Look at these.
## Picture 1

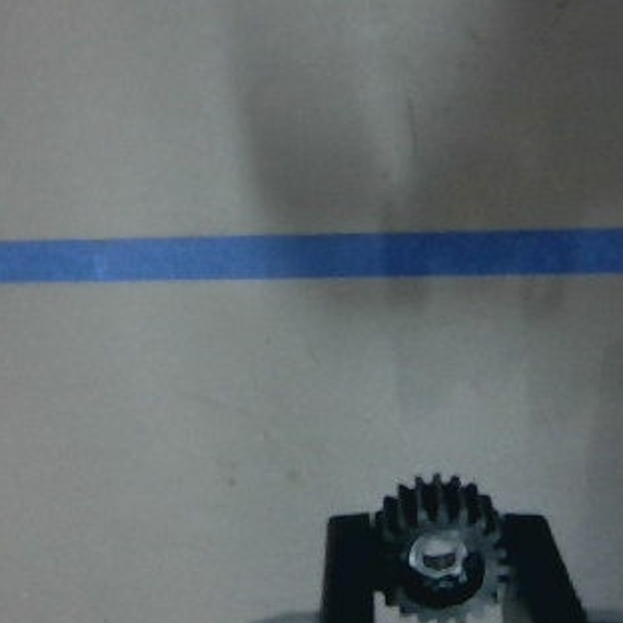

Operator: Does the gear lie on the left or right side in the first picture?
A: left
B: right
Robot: B
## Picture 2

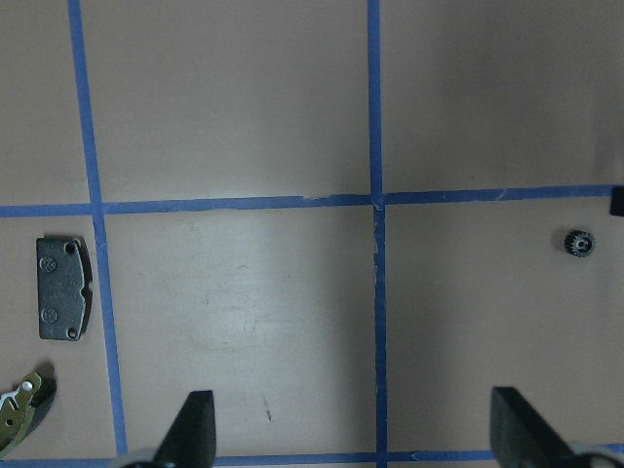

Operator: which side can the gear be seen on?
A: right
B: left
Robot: A
